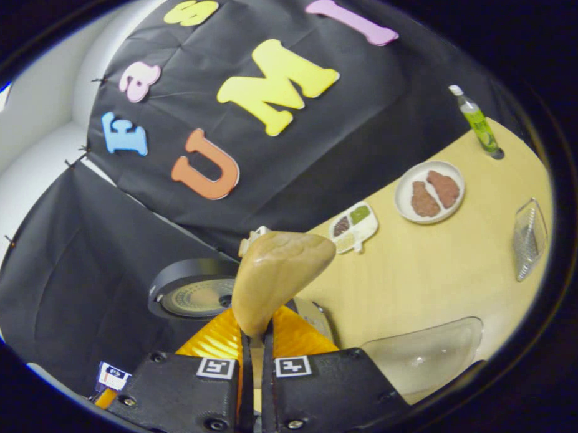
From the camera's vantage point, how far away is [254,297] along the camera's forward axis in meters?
0.085

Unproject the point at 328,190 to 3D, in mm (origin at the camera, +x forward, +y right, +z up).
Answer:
(728, 148, 107)

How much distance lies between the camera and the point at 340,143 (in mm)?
605

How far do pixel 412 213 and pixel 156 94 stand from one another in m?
0.983

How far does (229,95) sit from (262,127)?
18.3 centimetres

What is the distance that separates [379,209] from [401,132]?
30.3 cm

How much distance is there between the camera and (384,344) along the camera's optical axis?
0.283 m

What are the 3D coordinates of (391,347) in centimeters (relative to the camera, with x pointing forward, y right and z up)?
(26.3, 21.8, -27.7)

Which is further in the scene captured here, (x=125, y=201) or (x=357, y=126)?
(x=125, y=201)

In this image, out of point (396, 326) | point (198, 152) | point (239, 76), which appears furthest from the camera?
point (198, 152)

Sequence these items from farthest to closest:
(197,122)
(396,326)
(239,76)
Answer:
(197,122) > (239,76) > (396,326)

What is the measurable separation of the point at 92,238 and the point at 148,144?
804 mm

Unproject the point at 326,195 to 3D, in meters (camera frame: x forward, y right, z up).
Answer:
(0.743, 0.143, 0.090)

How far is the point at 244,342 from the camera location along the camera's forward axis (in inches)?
3.28

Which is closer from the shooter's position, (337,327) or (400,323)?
(400,323)

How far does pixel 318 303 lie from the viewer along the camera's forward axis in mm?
510

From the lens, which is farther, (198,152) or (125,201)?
(125,201)

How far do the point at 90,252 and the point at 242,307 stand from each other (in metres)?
1.373

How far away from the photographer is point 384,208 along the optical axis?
0.557 m

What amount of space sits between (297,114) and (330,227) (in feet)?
1.475

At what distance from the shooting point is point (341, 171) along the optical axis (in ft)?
2.187

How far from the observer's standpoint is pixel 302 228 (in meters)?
0.867

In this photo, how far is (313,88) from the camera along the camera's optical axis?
0.500 meters
